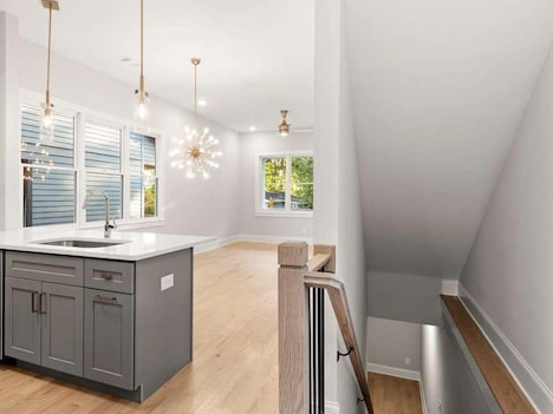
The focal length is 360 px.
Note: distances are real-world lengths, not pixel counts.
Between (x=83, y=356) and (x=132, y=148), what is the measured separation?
4133 mm

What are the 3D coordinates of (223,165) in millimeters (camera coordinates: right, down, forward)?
(-1308, -1026, 8736)

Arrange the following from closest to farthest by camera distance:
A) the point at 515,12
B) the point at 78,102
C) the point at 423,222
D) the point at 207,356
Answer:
the point at 515,12
the point at 207,356
the point at 423,222
the point at 78,102

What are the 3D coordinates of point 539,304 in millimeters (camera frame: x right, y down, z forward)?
(1487, 552, 2185)

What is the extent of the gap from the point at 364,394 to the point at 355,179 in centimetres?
174

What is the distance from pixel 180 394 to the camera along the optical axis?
7.96 feet

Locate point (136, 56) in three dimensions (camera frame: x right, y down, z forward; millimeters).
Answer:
(-1771, -1911, 4351)

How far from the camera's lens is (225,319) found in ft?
12.6

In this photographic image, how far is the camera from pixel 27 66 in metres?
3.91

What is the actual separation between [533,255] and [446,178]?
963 mm

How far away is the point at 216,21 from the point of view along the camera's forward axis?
11.4ft

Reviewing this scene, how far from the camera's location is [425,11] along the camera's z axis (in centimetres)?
205

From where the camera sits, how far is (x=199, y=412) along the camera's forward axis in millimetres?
2247

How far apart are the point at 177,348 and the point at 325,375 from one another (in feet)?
3.99

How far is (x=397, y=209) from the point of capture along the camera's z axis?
11.7ft

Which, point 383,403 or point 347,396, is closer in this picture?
point 347,396

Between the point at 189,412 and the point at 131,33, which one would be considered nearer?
the point at 189,412

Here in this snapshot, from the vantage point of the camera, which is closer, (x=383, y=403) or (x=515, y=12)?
(x=515, y=12)

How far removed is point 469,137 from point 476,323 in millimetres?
1776

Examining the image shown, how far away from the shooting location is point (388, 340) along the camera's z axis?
22.0 ft

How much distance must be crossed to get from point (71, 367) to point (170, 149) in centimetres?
476

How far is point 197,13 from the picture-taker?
333 centimetres

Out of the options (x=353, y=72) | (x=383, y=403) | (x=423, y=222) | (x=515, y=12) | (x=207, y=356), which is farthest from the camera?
(x=383, y=403)
